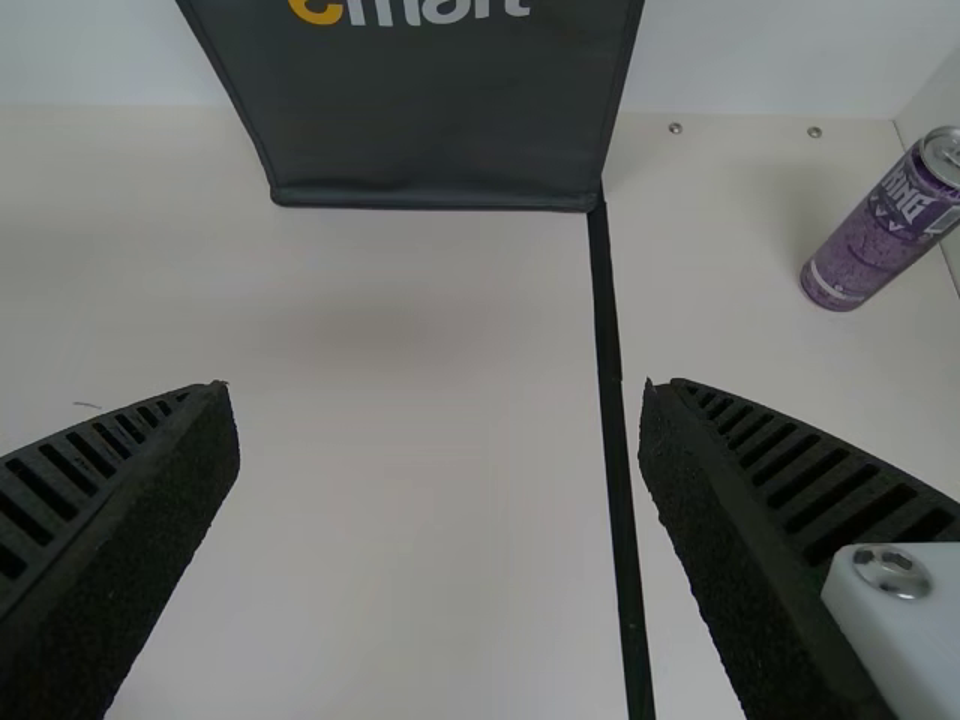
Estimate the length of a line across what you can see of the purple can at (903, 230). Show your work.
Actual size ≈ 5.5 cm
Edge pixels: (866, 196), (926, 251)
Apparent size = √((926 - 866)² + (251 - 196)²) = 81 px
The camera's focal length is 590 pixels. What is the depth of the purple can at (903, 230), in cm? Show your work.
Depth = focal length × actual size / apparent size = 590 × 5.5 / 81 = 40.1 cm
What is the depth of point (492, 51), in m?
0.40
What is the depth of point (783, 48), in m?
0.53
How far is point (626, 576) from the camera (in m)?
0.41
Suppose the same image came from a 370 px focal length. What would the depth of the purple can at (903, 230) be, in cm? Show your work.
Depth = focal length × actual size / apparent size = 370 × 5.5 / 81 = 25.1 cm
